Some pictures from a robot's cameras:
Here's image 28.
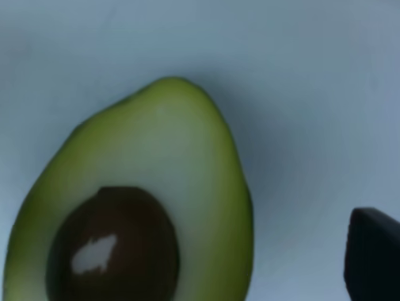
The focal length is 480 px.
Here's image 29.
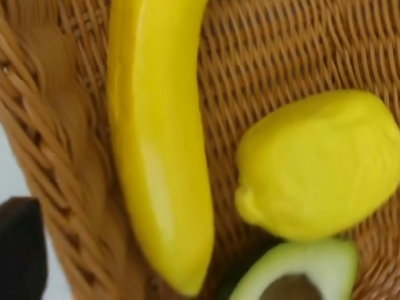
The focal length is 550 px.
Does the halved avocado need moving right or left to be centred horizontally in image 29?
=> Left.
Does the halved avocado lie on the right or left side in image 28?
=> Left.
